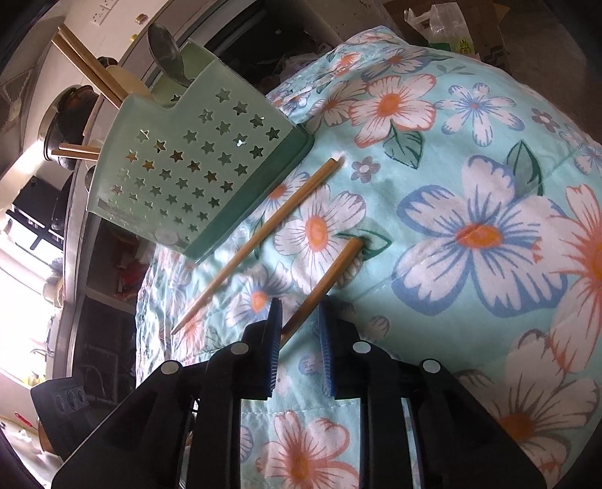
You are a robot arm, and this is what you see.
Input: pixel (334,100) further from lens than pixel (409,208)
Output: Yes
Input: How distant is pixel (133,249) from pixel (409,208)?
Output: 1370 millimetres
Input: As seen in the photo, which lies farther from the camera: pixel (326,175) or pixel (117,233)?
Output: Pixel (117,233)
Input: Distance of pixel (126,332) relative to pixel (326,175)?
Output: 1699 millimetres
